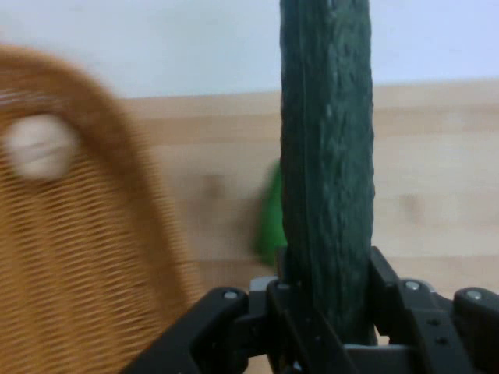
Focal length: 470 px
Question: If a bug swapped left and right in a detector, which object would it wrongly call the left one, the pale bulb or the cucumber?
Answer: The cucumber

Question: Flicking between left and right images of a stereo camera here, which would appear to jump more: the cucumber or the pale bulb?
Answer: The cucumber

Question: Someone says the cucumber is nearer to the camera than the pale bulb. Are they right?
Answer: Yes

Question: Suppose someone at the camera is told the pale bulb is rightward of the cucumber. Were they told the truth?
Answer: No

